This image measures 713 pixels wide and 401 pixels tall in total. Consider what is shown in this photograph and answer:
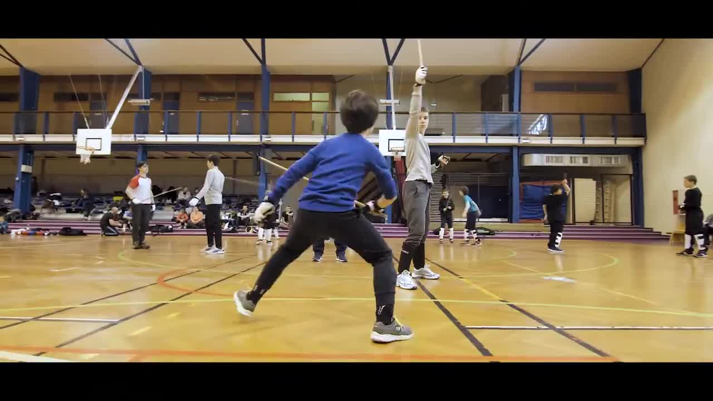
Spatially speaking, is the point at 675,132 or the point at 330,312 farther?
the point at 675,132

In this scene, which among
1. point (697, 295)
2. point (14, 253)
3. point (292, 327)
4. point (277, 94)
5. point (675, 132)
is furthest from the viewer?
point (277, 94)

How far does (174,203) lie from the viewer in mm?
18531

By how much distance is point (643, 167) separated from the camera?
16141 mm

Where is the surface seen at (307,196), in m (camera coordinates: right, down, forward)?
(-0.27, -0.02, 2.21)

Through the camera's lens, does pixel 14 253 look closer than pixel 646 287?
No

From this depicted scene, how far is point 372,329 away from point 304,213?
75 cm

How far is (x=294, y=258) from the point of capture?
2418mm

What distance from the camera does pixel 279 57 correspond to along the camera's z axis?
1697 cm

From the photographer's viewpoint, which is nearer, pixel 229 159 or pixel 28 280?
pixel 28 280

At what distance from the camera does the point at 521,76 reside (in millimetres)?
16969

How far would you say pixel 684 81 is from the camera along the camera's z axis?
45.3 ft

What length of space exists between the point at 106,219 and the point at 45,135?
22.9ft

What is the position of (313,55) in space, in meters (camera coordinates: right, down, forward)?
(-1.85, -6.18, 16.84)

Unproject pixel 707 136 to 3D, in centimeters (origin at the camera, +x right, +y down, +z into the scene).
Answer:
(1131, -205, 1269)

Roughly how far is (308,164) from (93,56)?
19.2 metres

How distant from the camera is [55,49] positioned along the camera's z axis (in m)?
16.8

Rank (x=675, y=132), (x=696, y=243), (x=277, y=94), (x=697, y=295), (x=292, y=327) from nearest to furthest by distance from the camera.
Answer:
(x=292, y=327)
(x=697, y=295)
(x=696, y=243)
(x=675, y=132)
(x=277, y=94)

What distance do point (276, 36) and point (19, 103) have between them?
21.6m

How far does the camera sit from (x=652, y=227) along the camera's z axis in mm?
15617

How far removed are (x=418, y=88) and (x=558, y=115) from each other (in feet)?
52.0

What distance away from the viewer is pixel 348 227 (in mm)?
2193

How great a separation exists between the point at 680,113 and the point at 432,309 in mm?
16067
